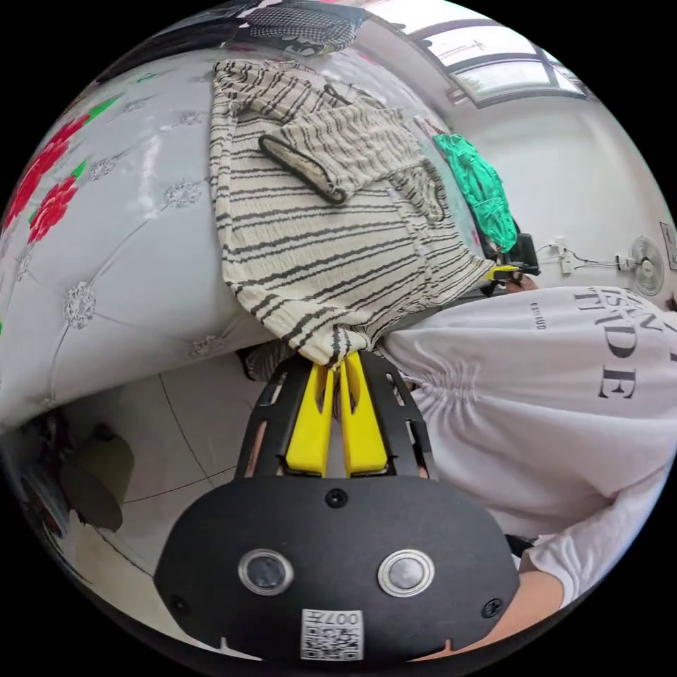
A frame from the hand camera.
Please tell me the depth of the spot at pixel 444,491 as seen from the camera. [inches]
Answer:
roughly 2 in
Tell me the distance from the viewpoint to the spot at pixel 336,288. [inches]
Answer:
roughly 8 in
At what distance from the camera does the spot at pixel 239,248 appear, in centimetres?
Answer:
roughly 14 cm
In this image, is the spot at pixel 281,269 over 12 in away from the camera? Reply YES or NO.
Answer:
NO
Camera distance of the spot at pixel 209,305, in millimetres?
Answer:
roughly 136 mm
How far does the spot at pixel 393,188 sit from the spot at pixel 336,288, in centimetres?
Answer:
roughly 26 cm
